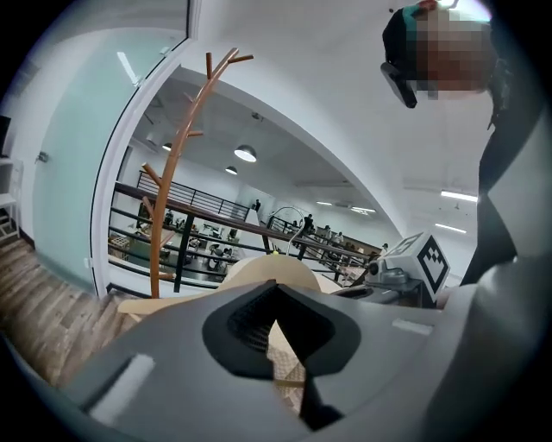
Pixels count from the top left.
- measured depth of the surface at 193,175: 19.5 ft
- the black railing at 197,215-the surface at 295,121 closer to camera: The black railing at 197,215
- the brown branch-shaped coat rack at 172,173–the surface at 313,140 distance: 5.3 ft
